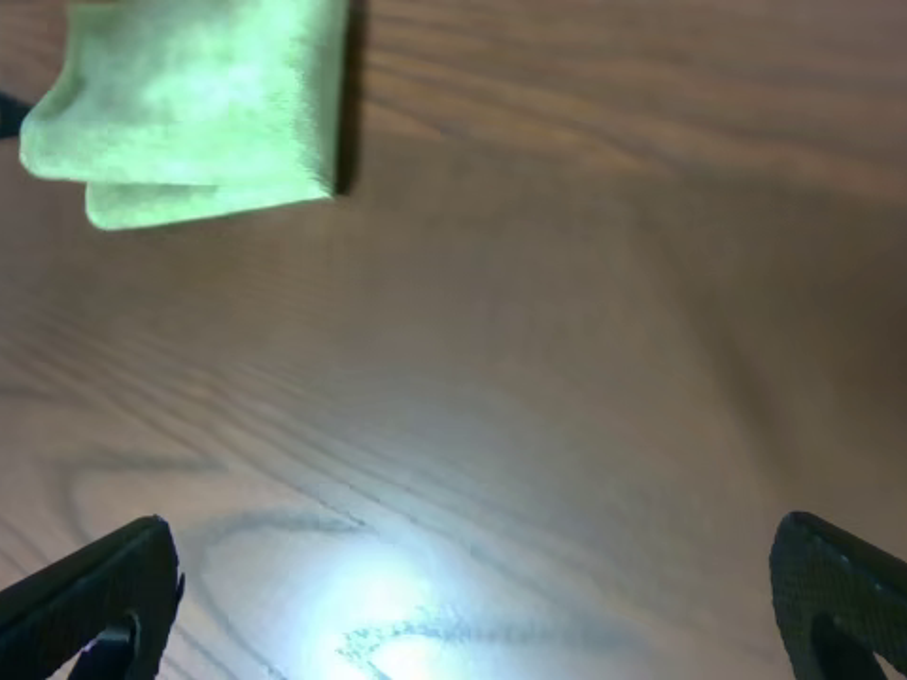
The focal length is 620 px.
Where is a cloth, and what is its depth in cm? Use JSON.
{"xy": [188, 114], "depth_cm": 28.6}
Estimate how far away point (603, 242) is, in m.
0.254
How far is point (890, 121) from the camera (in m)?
0.227
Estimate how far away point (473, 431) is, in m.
0.255
